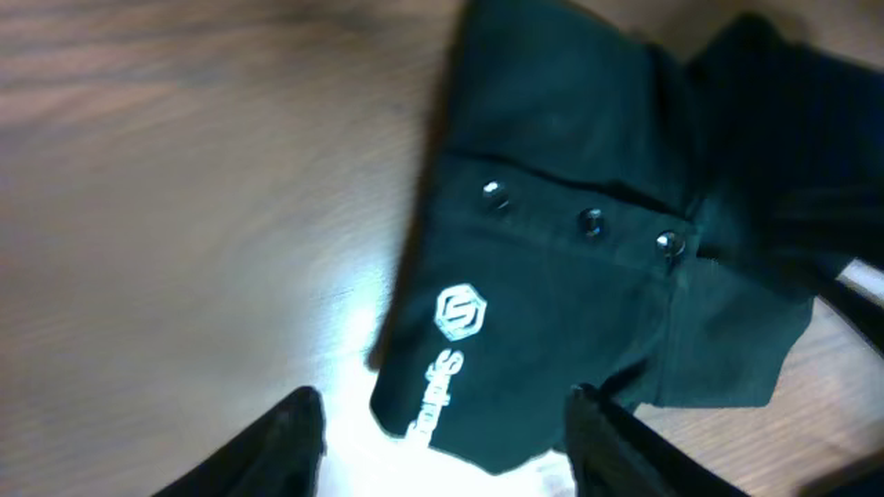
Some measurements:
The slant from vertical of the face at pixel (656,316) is 88 deg.
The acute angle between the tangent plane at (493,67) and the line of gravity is 64 deg.
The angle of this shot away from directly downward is 15 deg.
